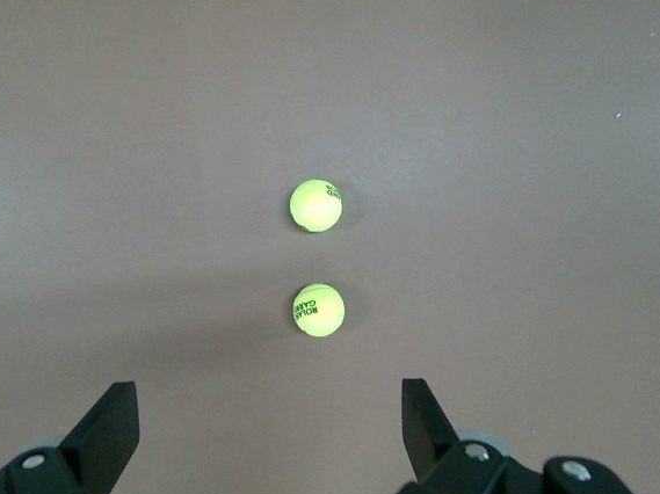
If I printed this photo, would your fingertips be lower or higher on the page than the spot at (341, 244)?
In the photo, the fingertips appear lower than the spot at (341, 244).
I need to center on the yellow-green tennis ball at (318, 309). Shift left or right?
From what I can see, right.
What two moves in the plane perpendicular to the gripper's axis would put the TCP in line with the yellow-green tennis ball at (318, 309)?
It's 38 mm right and 92 mm down in the gripper's frame.
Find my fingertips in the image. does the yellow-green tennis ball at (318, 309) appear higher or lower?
The yellow-green tennis ball at (318, 309) is higher in the image.
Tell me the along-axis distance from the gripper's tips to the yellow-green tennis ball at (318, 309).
About 391 mm along the axis.
